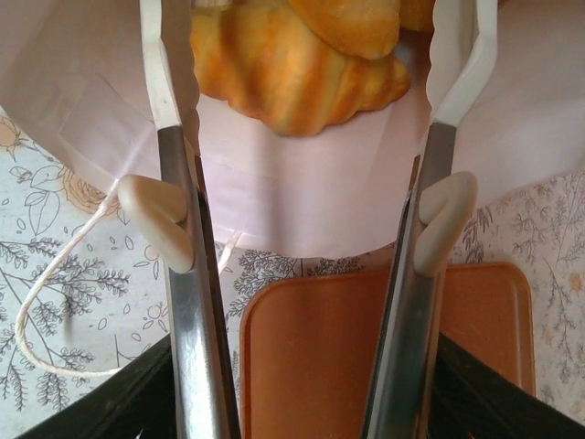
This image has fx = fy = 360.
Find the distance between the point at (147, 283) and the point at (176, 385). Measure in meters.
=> 0.17 m
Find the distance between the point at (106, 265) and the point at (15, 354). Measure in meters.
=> 0.06 m
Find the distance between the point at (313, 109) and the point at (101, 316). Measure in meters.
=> 0.17 m
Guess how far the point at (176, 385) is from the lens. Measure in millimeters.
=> 63 mm
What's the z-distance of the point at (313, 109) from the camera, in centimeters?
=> 19 cm
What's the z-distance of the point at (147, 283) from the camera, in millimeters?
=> 218 mm
